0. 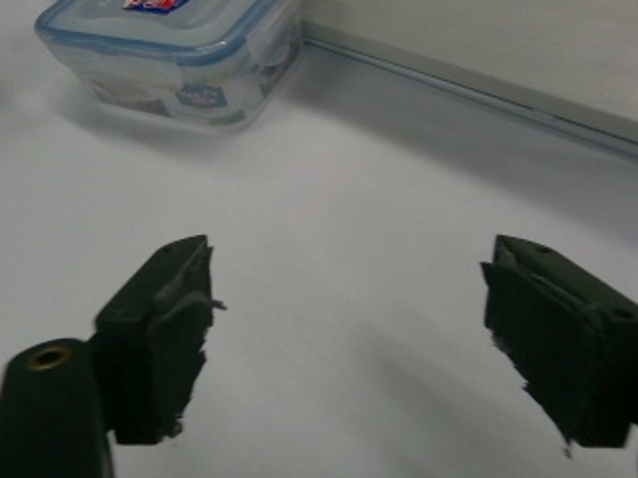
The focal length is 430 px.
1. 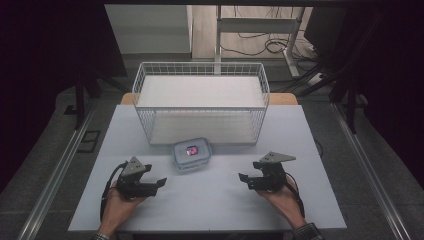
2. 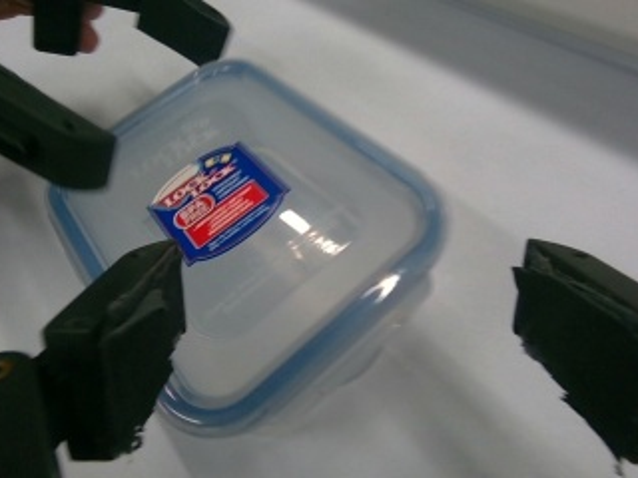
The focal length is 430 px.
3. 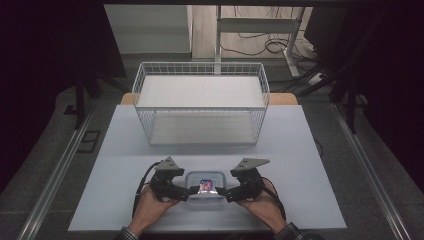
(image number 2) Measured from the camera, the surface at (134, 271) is 79 millimetres away.
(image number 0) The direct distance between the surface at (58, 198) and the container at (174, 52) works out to 96 millimetres.
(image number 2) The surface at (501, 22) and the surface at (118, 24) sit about 251 millimetres from each other.
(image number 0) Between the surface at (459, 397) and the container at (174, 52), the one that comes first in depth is the surface at (459, 397).
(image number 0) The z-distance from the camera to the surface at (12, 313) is 179 millimetres.
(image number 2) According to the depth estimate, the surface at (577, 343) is 76 millimetres from the camera.
